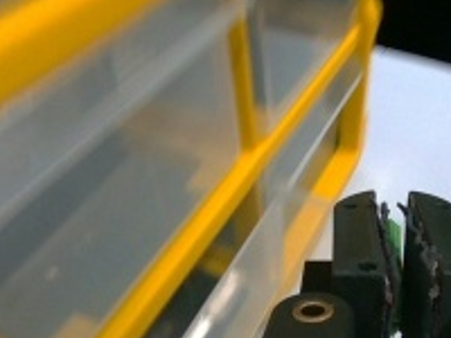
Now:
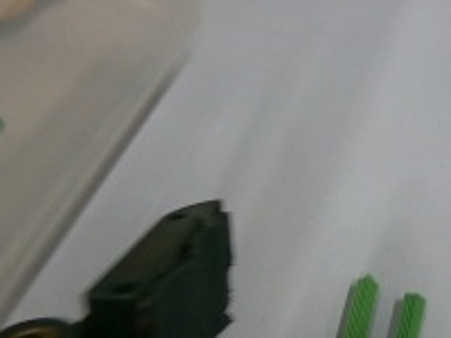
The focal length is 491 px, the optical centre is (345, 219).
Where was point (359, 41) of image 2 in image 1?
out of view
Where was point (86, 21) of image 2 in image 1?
hidden
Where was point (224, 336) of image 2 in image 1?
out of view
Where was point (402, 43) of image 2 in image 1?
out of view
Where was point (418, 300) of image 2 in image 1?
out of view
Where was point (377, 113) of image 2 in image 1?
out of view
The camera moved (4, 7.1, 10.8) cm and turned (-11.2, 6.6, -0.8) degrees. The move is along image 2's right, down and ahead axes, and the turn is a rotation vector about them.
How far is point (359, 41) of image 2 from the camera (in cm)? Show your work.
In image 1: out of view, so can't triangulate
Estimated depth ~ 20.9 cm
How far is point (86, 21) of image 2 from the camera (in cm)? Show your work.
In image 1: hidden, so can't triangulate
Estimated depth ~ 18.7 cm
